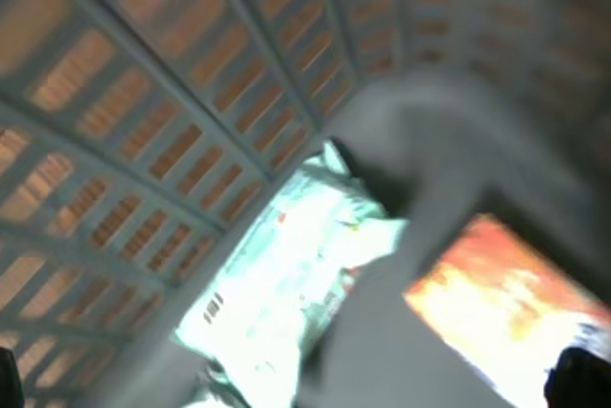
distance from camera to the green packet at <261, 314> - 26.2 cm
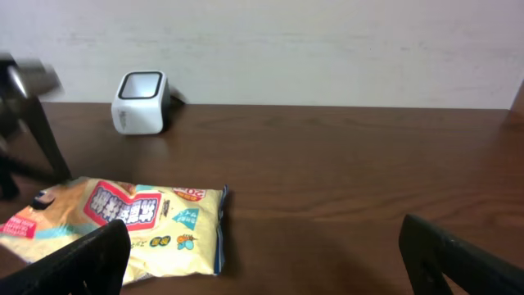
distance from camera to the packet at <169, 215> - 26.2 cm
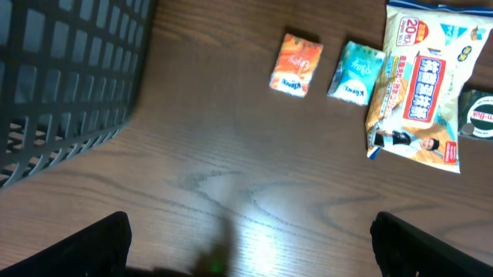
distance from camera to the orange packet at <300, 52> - 32.9 cm
